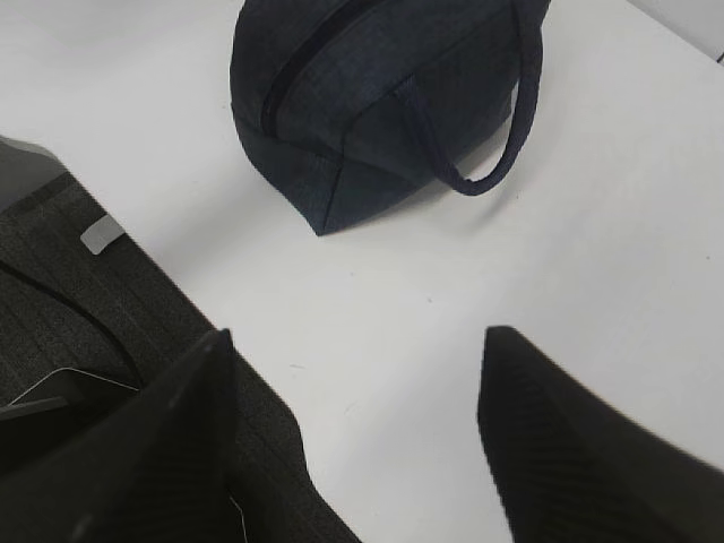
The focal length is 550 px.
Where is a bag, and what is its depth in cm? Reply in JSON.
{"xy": [373, 92], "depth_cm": 33.1}
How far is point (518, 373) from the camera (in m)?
0.097
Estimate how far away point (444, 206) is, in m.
0.504
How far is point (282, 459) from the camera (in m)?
1.132
